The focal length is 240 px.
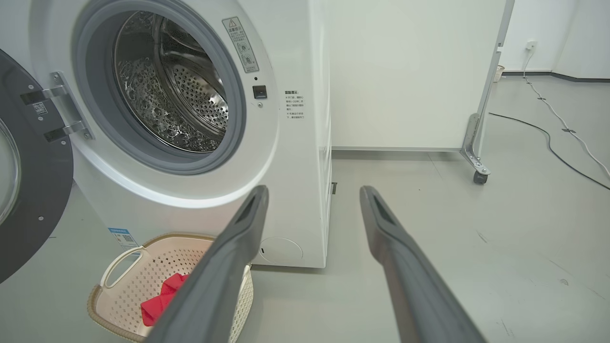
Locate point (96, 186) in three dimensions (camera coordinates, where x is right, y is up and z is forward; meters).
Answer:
(-0.484, 0.001, 0.533)

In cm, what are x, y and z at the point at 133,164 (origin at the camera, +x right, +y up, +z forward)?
(-37.6, 4.9, 51.1)

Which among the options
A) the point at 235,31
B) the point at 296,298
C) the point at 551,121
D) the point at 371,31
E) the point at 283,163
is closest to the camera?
the point at 235,31

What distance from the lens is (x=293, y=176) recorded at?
0.455 m

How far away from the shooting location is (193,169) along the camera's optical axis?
1.616ft

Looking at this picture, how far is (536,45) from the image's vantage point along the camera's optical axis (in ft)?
7.412

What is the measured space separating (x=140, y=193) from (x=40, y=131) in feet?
0.661

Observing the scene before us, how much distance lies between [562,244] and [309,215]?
0.755 metres

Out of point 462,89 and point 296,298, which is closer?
point 296,298

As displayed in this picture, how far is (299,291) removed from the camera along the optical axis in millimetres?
585

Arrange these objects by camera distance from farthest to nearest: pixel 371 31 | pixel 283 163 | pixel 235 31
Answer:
1. pixel 371 31
2. pixel 283 163
3. pixel 235 31

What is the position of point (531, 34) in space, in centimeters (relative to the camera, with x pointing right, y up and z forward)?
(228.2, 152.6, 221.8)

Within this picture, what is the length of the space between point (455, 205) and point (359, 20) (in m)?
0.722

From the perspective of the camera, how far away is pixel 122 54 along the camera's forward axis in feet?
1.628

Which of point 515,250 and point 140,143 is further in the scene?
point 515,250

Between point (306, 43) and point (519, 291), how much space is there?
2.352 ft

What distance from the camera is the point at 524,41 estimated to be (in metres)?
2.269

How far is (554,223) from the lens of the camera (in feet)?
2.322

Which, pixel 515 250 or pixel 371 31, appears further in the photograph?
pixel 371 31

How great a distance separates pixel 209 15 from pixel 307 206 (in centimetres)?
36.1

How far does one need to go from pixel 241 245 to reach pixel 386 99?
98.6 cm

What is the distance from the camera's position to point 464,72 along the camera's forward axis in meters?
0.828

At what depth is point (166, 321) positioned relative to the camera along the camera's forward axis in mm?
56
